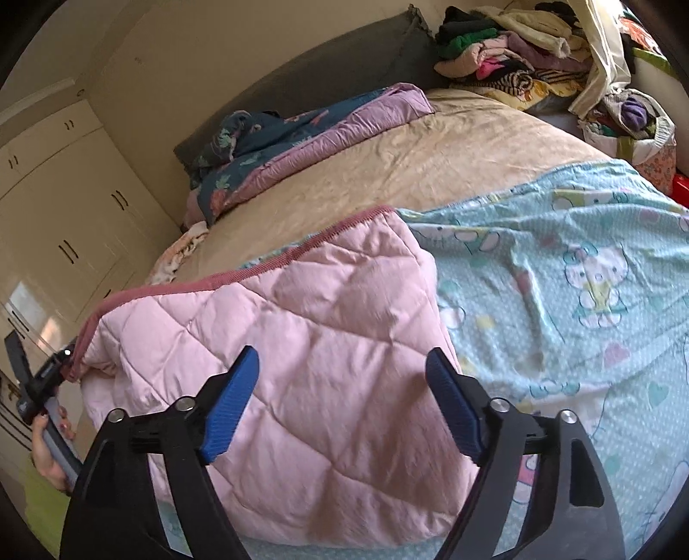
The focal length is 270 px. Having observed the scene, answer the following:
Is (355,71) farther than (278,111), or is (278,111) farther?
(278,111)

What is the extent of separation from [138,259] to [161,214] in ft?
2.021

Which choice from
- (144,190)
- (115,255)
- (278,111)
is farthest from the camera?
(144,190)

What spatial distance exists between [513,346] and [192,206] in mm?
1656

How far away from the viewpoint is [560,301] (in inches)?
7.44

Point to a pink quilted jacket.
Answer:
(302, 366)

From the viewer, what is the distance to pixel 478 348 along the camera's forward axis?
209mm

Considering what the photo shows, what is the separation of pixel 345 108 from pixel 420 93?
1.080ft

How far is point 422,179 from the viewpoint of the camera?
48.5 cm

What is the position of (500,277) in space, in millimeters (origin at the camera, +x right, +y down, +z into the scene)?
(168, -6, 248)

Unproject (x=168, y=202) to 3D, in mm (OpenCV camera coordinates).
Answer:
(-1844, -844, 2261)

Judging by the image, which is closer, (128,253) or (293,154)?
(293,154)

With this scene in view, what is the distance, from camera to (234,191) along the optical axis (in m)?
1.100

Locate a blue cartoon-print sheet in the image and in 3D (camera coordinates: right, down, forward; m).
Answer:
[560, 280], at (0.221, -0.002, 0.201)

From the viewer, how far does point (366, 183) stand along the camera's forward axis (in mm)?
595

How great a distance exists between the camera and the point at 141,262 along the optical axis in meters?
1.984

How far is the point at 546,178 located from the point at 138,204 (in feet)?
9.954

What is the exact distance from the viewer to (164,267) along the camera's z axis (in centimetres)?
101.5

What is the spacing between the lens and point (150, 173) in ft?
6.606
